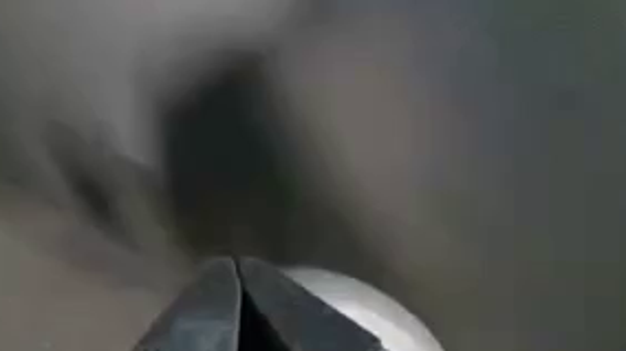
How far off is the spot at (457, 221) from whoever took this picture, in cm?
Approx. 23.1 cm
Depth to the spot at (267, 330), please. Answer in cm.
Approx. 8.2 cm
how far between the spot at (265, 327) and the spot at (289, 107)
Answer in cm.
Approx. 15.5 cm
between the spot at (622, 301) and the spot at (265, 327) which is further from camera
The spot at (622, 301)
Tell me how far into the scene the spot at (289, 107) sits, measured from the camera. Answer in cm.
Approx. 23.3 cm
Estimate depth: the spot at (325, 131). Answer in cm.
Approx. 23.2 cm
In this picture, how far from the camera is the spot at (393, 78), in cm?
Approx. 23.3 cm
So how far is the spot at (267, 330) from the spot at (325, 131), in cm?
Approx. 15.4 cm
